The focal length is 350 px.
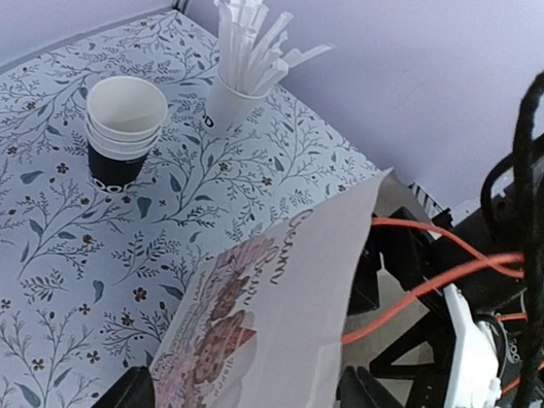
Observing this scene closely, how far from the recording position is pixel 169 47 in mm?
643

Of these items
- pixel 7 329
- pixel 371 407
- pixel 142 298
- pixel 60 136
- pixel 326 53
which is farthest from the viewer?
pixel 326 53

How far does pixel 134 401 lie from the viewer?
0.076 metres

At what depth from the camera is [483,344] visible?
0.486 ft

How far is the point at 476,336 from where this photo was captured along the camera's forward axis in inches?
5.80

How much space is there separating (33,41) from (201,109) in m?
0.340

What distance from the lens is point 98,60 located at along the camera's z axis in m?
0.537

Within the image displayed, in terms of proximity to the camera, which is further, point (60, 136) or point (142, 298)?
point (60, 136)

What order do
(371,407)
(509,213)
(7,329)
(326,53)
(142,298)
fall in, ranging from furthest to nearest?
(326,53) > (142,298) > (7,329) > (509,213) > (371,407)

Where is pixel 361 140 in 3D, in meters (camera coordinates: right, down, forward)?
(0.211, -0.149, 0.805)

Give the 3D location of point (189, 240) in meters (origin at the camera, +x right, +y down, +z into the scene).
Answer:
(-0.108, 0.048, 0.448)

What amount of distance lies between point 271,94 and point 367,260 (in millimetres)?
591

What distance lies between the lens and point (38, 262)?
335 millimetres

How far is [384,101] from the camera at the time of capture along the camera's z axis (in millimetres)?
720

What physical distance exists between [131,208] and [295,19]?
1.776 ft

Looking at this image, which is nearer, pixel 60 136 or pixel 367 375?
pixel 367 375

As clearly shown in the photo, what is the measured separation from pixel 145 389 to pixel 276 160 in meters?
0.538

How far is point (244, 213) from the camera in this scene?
0.513 meters

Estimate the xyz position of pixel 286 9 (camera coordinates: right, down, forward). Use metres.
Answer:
(0.038, -0.424, 0.689)

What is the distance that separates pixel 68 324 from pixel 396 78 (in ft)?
2.349

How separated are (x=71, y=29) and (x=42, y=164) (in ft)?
1.061

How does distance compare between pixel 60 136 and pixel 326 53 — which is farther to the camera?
pixel 326 53

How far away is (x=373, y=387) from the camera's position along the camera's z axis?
78 millimetres
